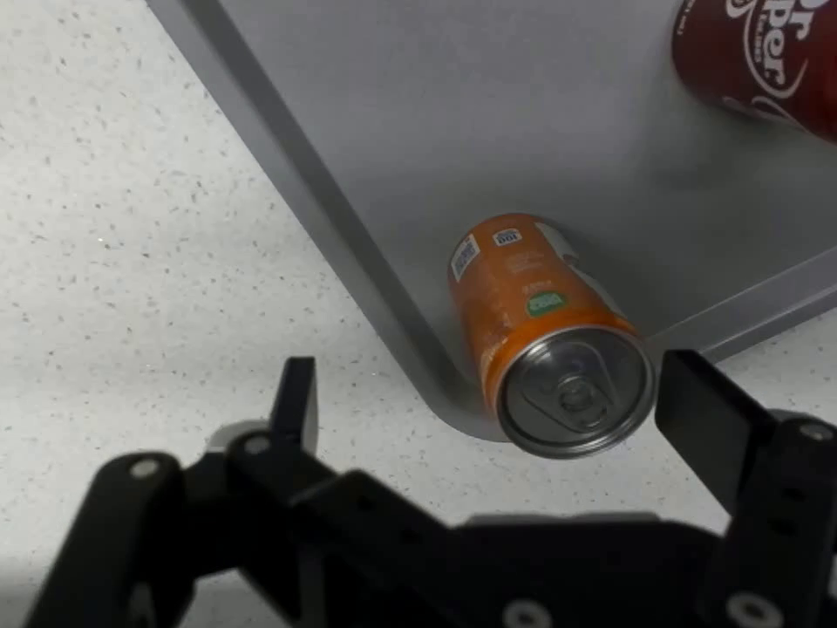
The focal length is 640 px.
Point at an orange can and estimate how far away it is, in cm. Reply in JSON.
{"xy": [527, 289], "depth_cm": 22.2}
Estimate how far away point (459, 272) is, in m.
0.28
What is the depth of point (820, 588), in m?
0.07
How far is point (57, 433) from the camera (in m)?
0.34
